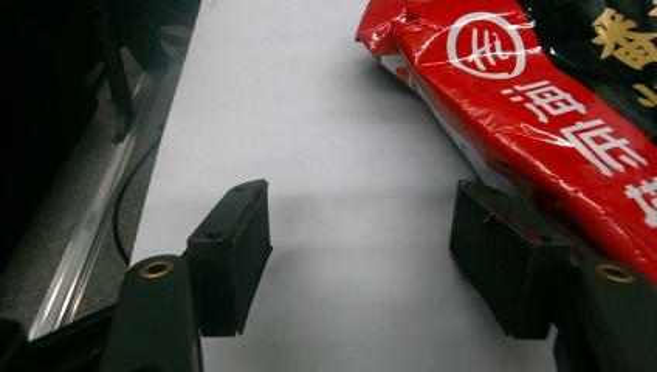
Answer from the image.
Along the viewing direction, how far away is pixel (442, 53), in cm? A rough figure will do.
about 11 cm
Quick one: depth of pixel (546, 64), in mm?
about 111 mm
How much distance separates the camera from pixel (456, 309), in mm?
about 100 mm
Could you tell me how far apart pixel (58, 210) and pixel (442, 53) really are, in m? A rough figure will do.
about 1.15 m
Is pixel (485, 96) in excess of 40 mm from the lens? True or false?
true
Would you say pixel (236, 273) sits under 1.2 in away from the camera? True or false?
false
